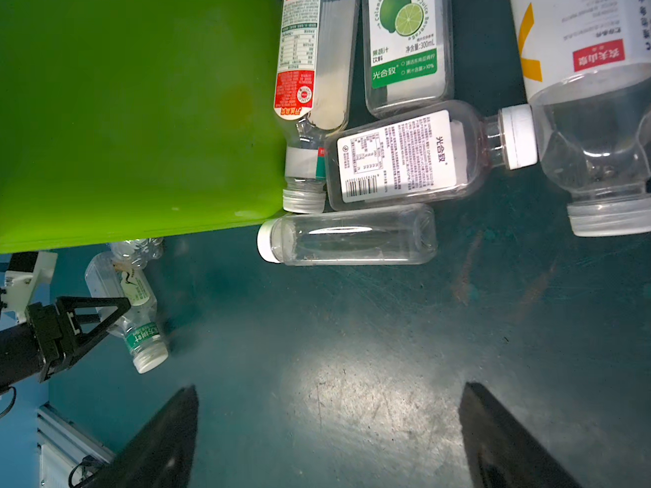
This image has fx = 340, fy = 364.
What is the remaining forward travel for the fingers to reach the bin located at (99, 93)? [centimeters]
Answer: 12.8
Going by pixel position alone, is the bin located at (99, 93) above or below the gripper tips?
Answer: above
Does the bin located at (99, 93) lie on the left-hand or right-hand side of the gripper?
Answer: left
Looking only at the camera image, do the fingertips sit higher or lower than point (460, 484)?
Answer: higher
